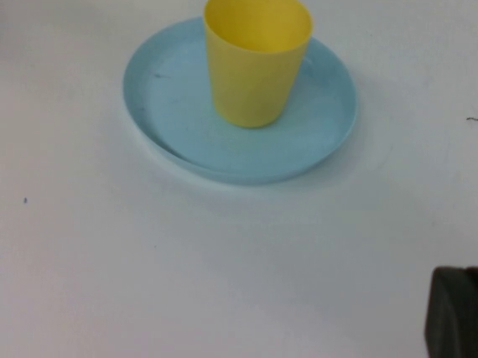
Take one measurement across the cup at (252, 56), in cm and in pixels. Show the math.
True span ≈ 6.3 cm
Opposite edges: (207, 56), (303, 56)
Apparent span = 303 - 207 = 96 px
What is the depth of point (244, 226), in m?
0.327
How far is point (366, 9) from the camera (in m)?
0.486
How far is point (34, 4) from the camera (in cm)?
43.9
